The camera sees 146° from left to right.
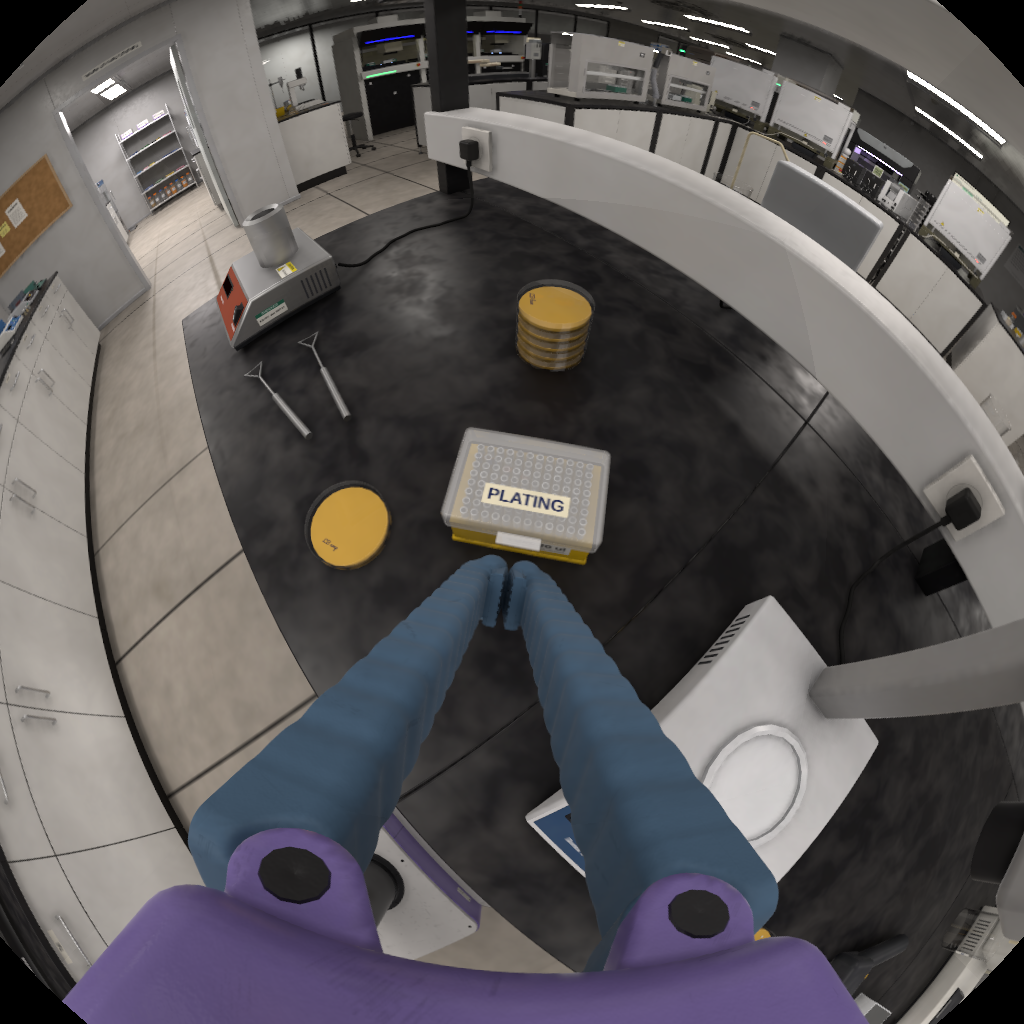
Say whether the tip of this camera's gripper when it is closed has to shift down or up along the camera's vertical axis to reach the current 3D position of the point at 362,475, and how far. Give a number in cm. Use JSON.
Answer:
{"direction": "up", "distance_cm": 9.8}

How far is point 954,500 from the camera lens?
23.8 cm

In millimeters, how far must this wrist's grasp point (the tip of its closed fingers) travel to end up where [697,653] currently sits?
197

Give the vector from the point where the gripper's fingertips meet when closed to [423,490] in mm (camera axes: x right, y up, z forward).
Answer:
(-84, 81, 99)

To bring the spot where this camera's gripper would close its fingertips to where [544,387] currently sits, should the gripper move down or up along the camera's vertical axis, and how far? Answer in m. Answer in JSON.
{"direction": "up", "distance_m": 0.205}

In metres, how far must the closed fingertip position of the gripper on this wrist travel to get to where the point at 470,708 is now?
0.114

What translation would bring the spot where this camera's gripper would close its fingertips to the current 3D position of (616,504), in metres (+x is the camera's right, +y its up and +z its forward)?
(0.110, 0.067, 0.096)

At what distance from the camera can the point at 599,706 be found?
10.3cm

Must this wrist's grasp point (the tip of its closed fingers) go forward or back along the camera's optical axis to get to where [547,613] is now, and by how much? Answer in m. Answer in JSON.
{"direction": "back", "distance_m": 0.100}

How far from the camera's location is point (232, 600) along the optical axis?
1164 mm

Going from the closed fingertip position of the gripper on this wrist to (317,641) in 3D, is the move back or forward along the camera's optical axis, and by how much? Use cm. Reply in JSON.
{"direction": "forward", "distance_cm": 3.5}

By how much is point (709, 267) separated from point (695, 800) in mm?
530

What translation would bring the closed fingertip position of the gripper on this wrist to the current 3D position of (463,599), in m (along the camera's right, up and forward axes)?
(-0.019, 0.016, -0.103)

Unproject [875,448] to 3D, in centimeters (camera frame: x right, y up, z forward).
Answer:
(57.0, 10.0, 44.1)

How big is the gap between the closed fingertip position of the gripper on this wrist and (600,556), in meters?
0.117

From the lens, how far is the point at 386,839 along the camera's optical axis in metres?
0.706

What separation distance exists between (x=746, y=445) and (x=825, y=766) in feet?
1.207

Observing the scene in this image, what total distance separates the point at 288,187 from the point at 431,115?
3.463m

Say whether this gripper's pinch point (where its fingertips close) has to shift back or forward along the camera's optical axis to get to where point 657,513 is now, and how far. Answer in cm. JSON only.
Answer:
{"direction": "forward", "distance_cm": 9.3}

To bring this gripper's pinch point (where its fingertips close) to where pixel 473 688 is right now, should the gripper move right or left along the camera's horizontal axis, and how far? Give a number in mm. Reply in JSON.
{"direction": "left", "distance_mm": 28}
